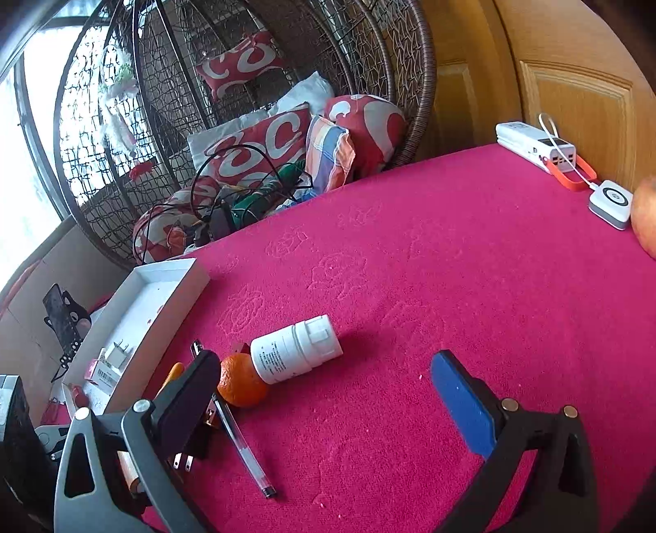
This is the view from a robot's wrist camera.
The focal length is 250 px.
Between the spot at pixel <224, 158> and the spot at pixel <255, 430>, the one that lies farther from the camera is the spot at pixel <224, 158>.
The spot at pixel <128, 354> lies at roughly 28.2 cm from the camera.
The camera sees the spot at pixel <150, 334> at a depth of 23.9 cm.
